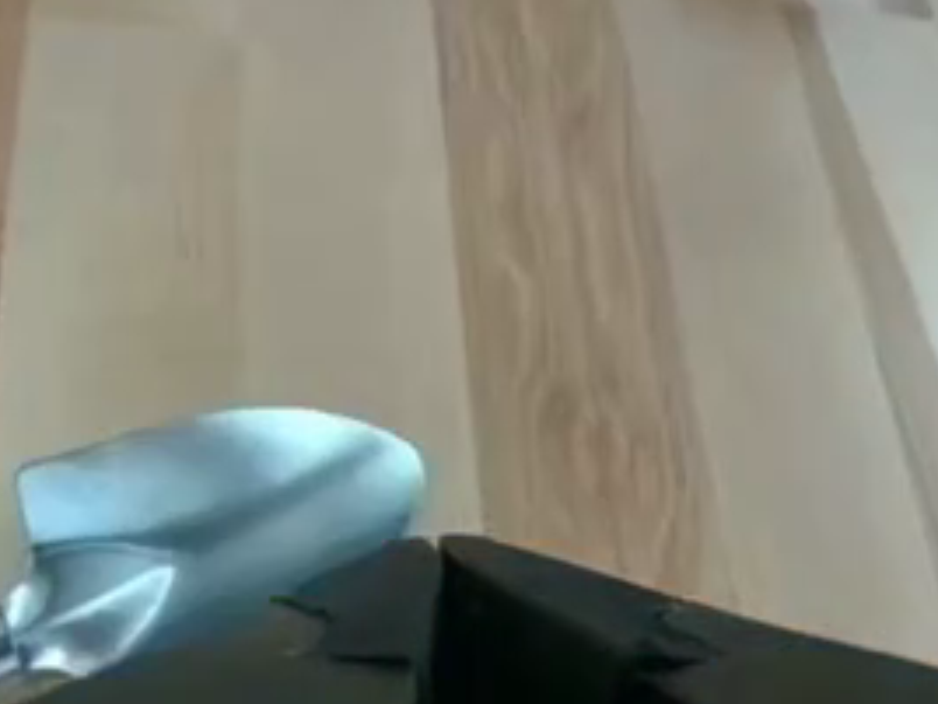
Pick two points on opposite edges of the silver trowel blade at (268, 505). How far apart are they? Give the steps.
Actual size ~ 6.7 cm
Edges: (17, 582), (419, 459)
Apparent size = sqrt((419 - 17)**2 + (582 - 459)**2) = 420 px
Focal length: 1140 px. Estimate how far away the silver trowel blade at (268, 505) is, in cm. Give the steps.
Depth = focal length * actual size / apparent size = 1140 * 6.7 / 420 = 18.2 cm
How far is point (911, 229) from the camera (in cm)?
25.3
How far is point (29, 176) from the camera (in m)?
0.21
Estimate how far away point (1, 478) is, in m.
0.19
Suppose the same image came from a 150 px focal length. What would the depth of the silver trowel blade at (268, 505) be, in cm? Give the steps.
Depth = focal length * actual size / apparent size = 150 * 6.7 / 420 = 2.4 cm
